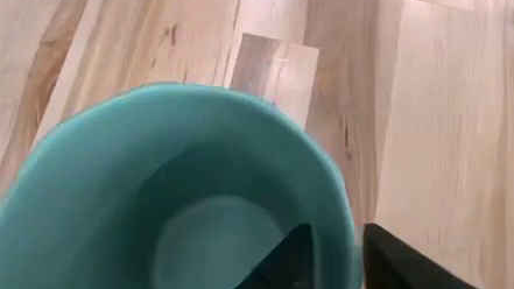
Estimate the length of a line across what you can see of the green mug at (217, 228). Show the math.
Actual size ≈ 8.7 cm
Edge pixels: (3, 199), (357, 247)
Size in pixels = √((357 - 3)² + (247 - 199)²) = 357 px
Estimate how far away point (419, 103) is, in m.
0.212
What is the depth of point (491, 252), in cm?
19.5
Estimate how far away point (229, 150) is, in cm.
13.2
